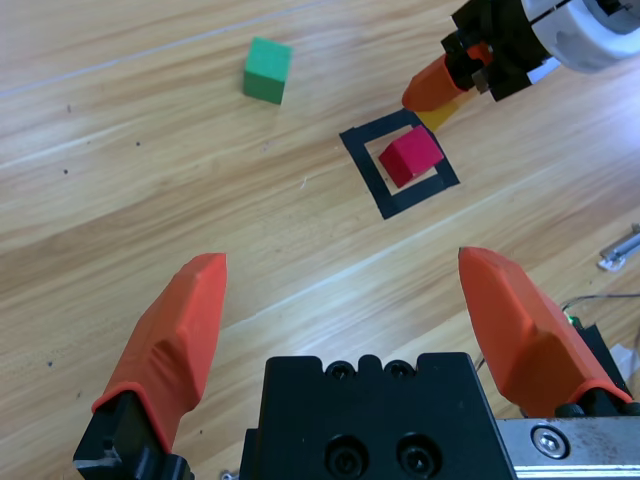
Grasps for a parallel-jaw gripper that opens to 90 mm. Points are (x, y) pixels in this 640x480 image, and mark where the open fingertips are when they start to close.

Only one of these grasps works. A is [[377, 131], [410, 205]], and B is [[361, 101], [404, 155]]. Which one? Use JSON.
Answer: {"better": "A", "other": "finger_hits_object"}

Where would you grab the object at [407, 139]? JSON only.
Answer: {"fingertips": [[393, 132], [420, 191]]}

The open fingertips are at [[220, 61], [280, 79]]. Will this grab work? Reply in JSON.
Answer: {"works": false, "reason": "finger_hits_object"}

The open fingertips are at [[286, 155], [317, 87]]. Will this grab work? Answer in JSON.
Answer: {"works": false, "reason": "misses"}

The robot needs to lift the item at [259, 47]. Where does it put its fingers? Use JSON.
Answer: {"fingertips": [[237, 69], [296, 86]]}

